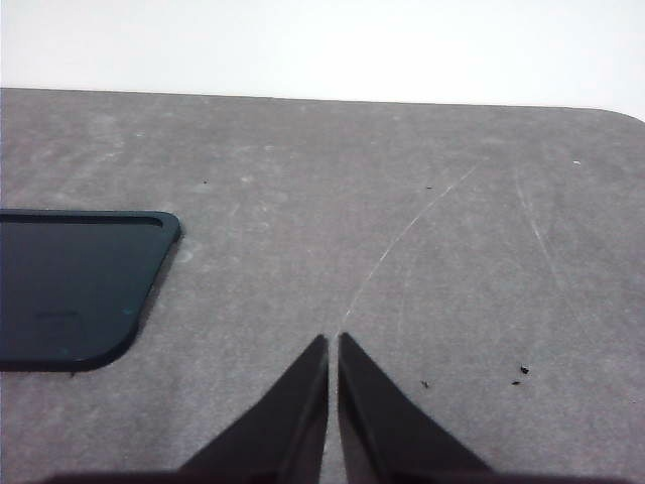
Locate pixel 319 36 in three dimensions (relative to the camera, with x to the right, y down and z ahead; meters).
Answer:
(-0.015, -0.284, 0.636)

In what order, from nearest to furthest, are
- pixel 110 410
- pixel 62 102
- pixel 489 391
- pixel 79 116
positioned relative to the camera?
pixel 110 410, pixel 489 391, pixel 79 116, pixel 62 102

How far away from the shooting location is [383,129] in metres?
0.593

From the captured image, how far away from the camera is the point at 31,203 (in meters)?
0.395

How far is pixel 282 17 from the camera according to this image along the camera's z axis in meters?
0.621

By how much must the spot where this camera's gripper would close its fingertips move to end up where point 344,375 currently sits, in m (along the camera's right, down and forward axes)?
(0.002, 0.000, -0.024)

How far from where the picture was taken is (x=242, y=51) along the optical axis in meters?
0.644

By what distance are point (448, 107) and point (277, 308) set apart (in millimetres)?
505

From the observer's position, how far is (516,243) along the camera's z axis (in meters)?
0.382

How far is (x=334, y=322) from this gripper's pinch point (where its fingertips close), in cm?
17.2

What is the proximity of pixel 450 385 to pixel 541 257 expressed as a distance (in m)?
0.165

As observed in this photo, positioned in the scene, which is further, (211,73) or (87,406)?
(211,73)

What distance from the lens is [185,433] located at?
224 mm

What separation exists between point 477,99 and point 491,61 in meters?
0.056

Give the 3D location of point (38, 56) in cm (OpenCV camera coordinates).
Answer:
(-40.8, -25.7, 63.6)

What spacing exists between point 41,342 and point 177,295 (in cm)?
8.0

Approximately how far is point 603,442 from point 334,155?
37.2 centimetres

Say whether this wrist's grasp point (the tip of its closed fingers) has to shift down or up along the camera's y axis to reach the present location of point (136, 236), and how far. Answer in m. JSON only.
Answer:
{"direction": "up", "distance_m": 0.033}

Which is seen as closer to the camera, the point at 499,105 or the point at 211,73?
the point at 211,73

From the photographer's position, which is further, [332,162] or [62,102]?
[62,102]

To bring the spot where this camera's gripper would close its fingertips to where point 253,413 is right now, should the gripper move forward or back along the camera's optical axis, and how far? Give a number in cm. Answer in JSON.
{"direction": "back", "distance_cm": 4.1}

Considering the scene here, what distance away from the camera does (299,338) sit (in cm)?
28.0

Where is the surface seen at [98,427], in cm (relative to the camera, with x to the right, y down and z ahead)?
(-11.4, 9.2, 22.4)

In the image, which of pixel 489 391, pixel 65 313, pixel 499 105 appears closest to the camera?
pixel 489 391

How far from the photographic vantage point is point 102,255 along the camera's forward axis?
336mm

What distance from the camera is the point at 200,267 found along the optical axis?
33.3 cm

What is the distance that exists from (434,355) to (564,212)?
0.794ft
